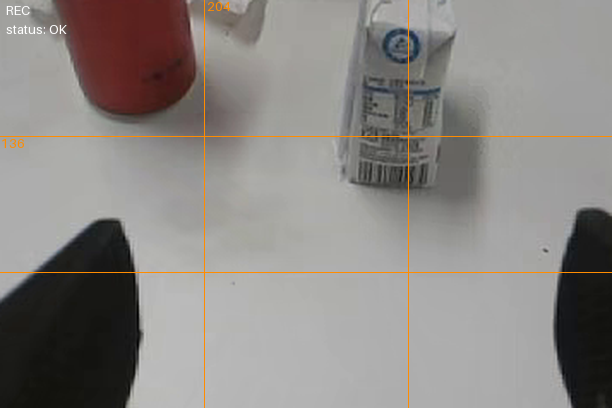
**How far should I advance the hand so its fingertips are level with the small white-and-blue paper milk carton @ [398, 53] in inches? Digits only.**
7.5

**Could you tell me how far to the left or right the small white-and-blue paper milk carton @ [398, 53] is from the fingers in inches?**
right 0.8

